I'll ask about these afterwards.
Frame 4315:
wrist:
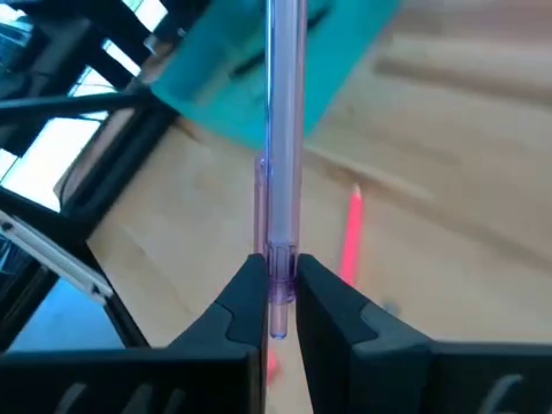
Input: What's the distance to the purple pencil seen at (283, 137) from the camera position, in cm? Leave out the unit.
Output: 9.5
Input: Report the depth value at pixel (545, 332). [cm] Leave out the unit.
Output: 20.0
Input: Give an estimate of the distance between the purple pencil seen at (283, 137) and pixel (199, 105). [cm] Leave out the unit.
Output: 39.0
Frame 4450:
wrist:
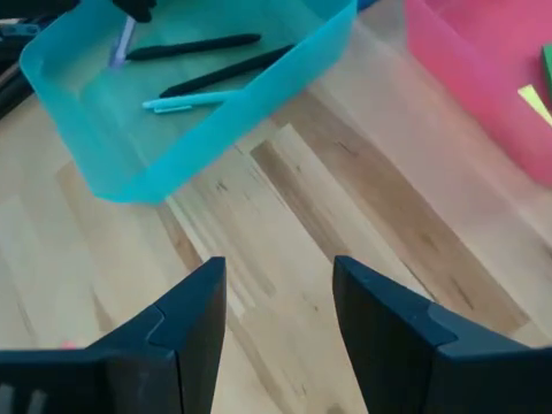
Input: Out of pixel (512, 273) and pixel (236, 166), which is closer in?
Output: pixel (512, 273)
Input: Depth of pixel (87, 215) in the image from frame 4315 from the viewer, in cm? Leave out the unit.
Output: 45.3
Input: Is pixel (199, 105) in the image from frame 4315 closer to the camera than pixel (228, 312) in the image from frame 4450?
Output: no
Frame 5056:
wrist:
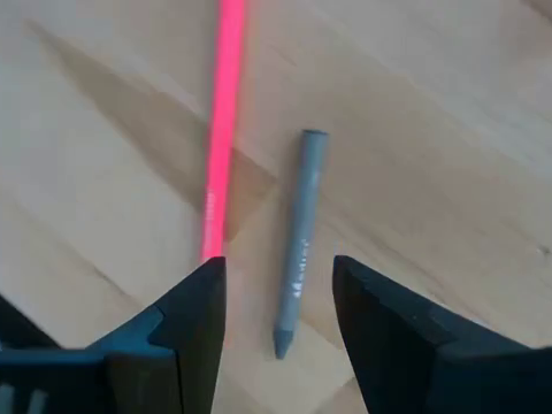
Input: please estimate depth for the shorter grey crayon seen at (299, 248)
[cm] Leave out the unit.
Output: 13.6
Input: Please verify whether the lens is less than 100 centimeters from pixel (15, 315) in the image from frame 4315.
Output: yes
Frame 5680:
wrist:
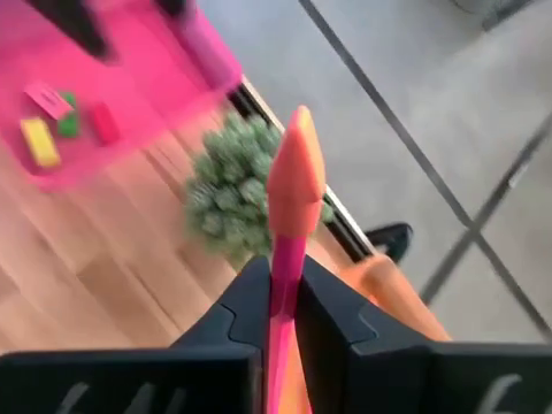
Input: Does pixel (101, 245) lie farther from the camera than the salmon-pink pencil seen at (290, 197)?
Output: yes
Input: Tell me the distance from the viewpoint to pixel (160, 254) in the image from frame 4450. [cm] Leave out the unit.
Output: 32.9
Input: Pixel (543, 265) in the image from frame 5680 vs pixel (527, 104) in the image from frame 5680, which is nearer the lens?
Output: pixel (543, 265) in the image from frame 5680
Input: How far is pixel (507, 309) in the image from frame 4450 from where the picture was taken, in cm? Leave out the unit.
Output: 27.3
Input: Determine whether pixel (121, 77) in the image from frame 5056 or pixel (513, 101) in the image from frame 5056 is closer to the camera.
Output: pixel (513, 101) in the image from frame 5056
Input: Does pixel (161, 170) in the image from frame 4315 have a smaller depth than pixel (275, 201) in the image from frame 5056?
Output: no
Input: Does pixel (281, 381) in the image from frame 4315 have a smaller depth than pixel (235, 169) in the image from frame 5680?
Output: yes
